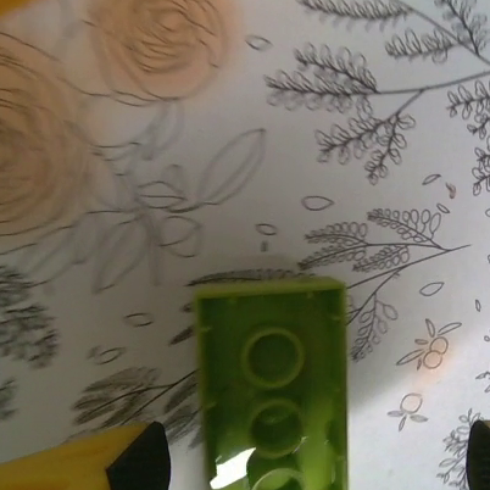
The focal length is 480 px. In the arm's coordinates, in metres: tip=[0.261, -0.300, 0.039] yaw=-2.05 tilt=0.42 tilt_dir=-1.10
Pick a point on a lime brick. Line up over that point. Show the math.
Lime brick: at (273, 422)
Spot straight below the gripper: (303, 418)
Error right in the image: about -0.006 m
Error up in the image: about -0.001 m
Image right, in the arm's axes = (cos(yaw), sin(yaw)) = (cos(-2.05), sin(-2.05)) = (-0.461, -0.887)
Image up, in the arm's axes = (-sin(yaw), cos(yaw)) = (0.887, -0.461)
Move = error right * image right + error up * image up = -0.006 * (-0.461, -0.887) + (-0.001) * (0.887, -0.461) = (0.002, 0.006) m
New position = tip + move = (0.261, -0.300) + (0.002, 0.006) = (0.263, -0.294) m
Distance to move = sqrt(0.002^2 + 0.006^2) = 0.006 m
Lined up to begin with (within 0.02 m)? 0.006 < 0.02, so yes
